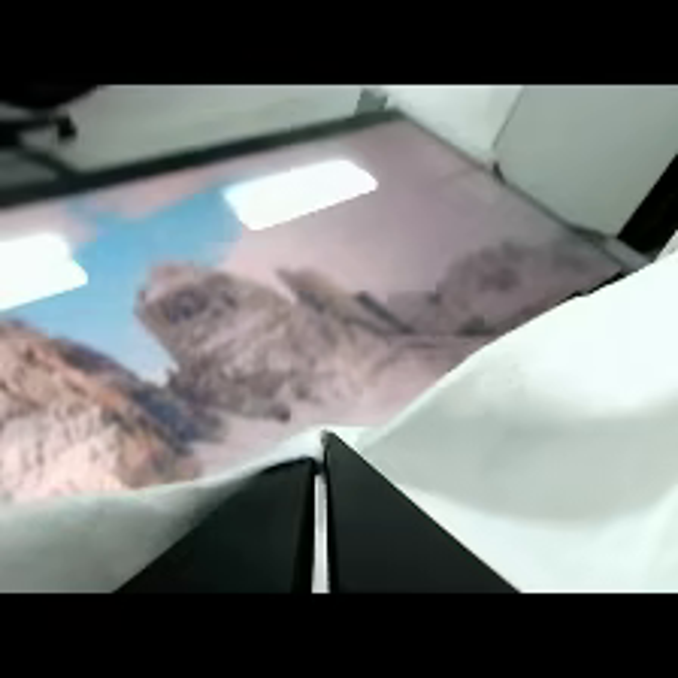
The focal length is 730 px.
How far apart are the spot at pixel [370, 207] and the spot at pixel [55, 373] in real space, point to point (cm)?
The distance is about 57.0 centimetres.
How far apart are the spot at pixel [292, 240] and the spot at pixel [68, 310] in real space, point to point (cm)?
The distance is about 33.7 centimetres.
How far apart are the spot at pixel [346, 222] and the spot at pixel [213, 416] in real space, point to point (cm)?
The distance is about 44.1 centimetres.
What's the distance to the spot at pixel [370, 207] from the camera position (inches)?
I'd say 44.4 inches.
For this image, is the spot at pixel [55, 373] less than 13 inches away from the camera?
Nope.
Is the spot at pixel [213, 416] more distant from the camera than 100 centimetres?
Nope.
